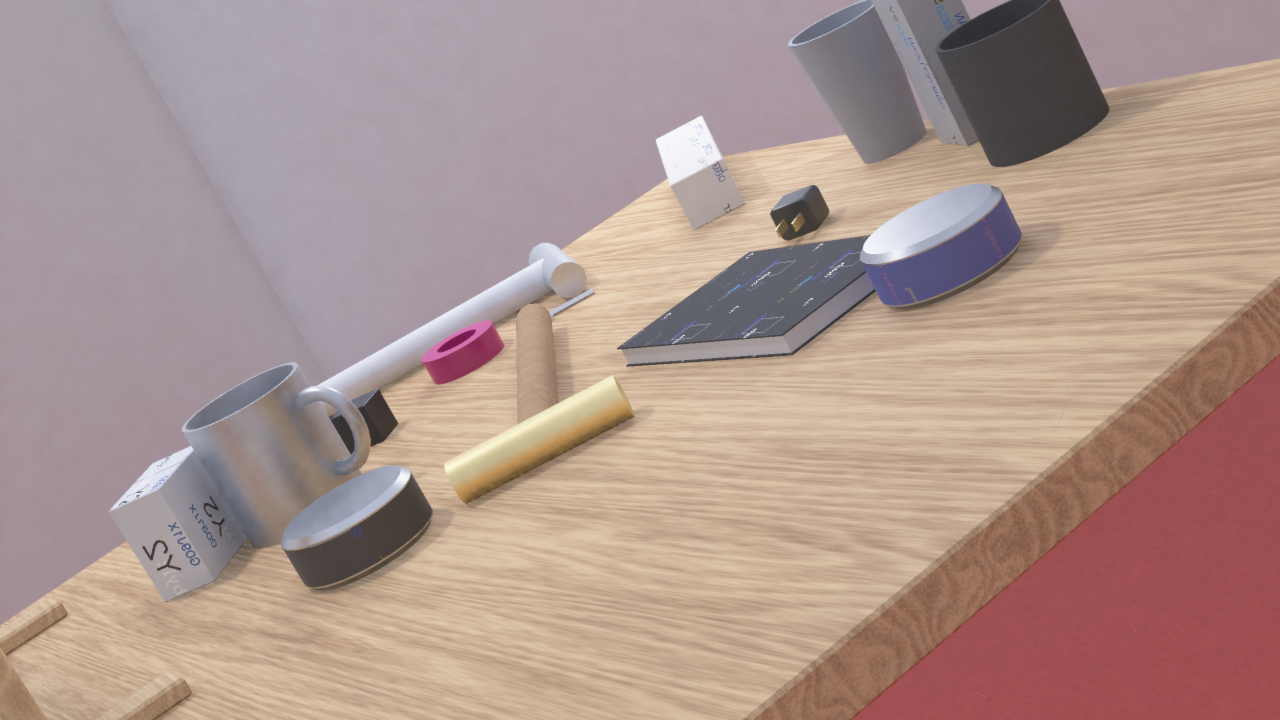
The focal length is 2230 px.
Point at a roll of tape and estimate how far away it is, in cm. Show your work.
Position in the image: (462, 352)
Endpoints: (428, 372), (497, 332)
Apparent size = sqrt((497 - 428)**2 + (372 - 332)**2) = 80 px
Physical size ~ 5.7 cm
Distance = focal length * physical size / apparent size = 2230 * 5.7 / 80 = 158.9 cm
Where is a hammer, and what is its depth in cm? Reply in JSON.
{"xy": [537, 415], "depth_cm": 128.0}
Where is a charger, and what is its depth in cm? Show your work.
Position in the image: (799, 213)
Endpoints: (774, 222), (825, 202)
Apparent size = sqrt((825 - 774)**2 + (222 - 202)**2) = 55 px
Physical size ~ 3.6 cm
Distance = focal length * physical size / apparent size = 2230 * 3.6 / 55 = 146.0 cm
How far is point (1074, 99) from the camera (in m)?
1.35
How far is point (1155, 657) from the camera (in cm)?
262.9
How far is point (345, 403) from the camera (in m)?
1.39
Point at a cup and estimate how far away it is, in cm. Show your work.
Position in the image: (861, 81)
Endpoints: (826, 103), (902, 65)
Apparent size = sqrt((902 - 826)**2 + (103 - 65)**2) = 85 px
Physical size ~ 5.8 cm
Distance = focal length * physical size / apparent size = 2230 * 5.8 / 85 = 152.2 cm
